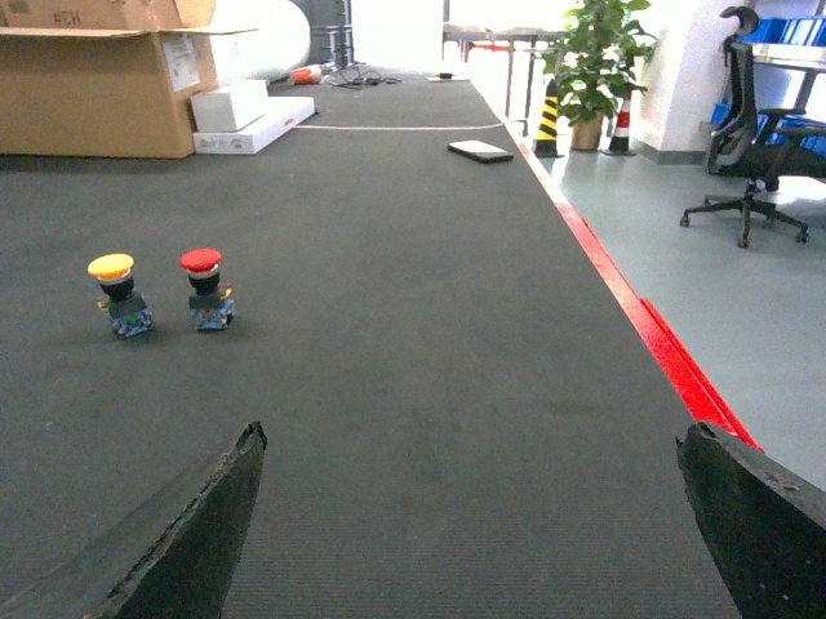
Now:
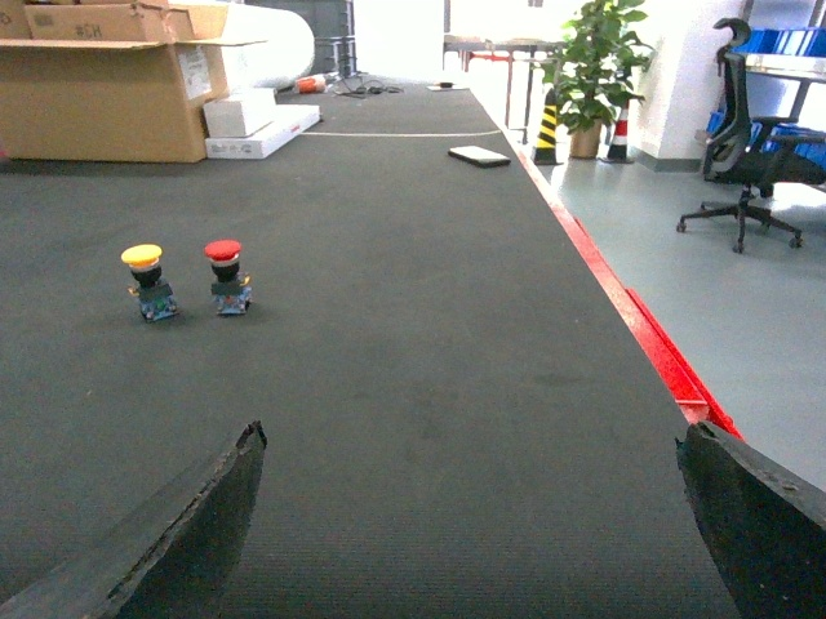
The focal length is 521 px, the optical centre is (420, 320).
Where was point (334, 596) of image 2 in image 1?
out of view
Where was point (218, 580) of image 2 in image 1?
on the gripper
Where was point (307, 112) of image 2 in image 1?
[302, 105]
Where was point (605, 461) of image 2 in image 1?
[628, 507]
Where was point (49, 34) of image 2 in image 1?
[25, 21]
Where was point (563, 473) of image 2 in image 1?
[580, 524]
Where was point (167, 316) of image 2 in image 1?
[140, 332]
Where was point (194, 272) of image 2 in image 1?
[172, 281]
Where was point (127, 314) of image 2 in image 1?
[96, 329]
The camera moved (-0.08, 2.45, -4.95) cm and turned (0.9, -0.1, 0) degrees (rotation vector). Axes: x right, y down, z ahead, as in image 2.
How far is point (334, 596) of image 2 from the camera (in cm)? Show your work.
In image 1: out of view, so can't triangulate
Depth by eye ≈ 31.1 cm
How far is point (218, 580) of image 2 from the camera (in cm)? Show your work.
In image 1: it moves with the camera, so can't triangulate
Depth by eye ≈ 8.4 cm
